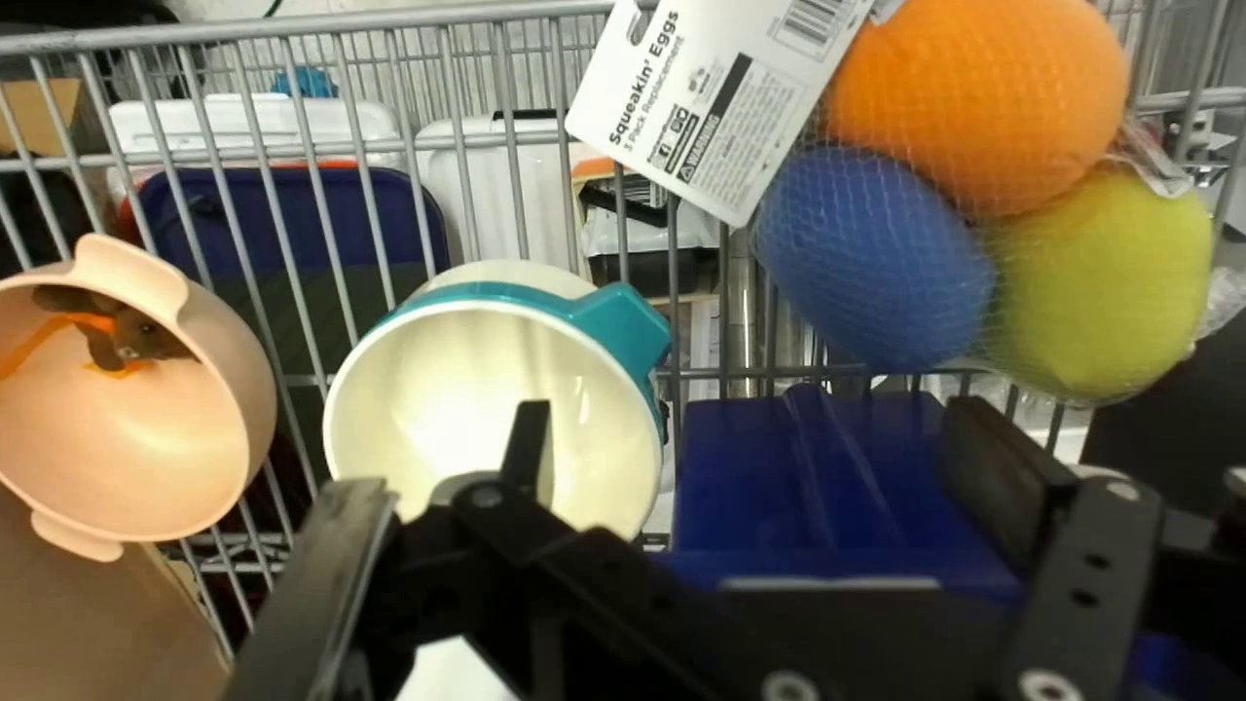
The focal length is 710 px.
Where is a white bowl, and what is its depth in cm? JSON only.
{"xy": [462, 394], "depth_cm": 31.3}
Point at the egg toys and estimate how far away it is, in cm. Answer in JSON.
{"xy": [973, 176], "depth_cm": 21.2}
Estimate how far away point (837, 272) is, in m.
0.22
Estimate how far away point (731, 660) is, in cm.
7.2
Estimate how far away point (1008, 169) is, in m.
0.21
